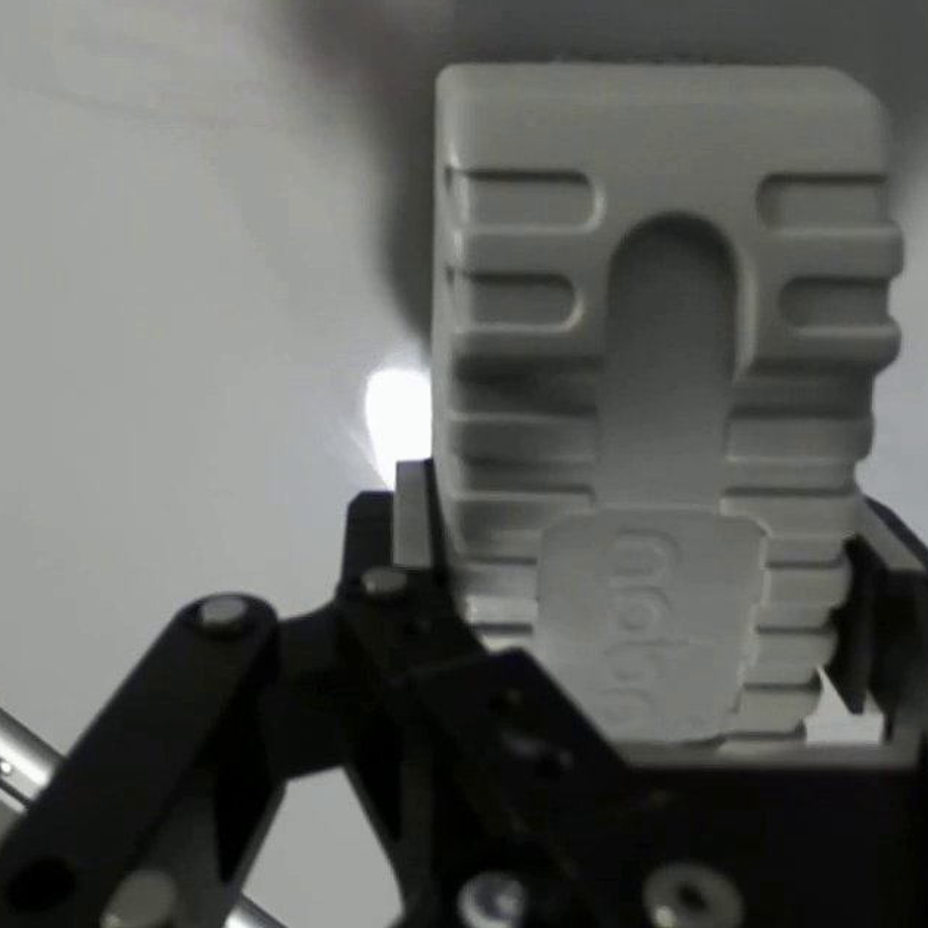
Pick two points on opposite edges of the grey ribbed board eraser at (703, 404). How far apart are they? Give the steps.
True size ≈ 5.6 cm
Edges: (435, 398), (869, 408)
Size in pixels = √((869 − 435)² + (408 − 398)²) = 434 px
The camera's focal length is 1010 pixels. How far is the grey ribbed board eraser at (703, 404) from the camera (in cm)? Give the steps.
Depth = focal length × true size / size in pixels = 1010 × 5.6 / 434 = 13.0 cm
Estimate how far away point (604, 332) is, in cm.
12.4
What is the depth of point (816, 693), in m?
0.147
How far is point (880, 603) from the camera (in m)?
0.134
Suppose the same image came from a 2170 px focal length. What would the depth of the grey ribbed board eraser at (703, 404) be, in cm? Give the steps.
Depth = focal length × true size / size in pixels = 2170 × 5.6 / 434 = 28.0 cm
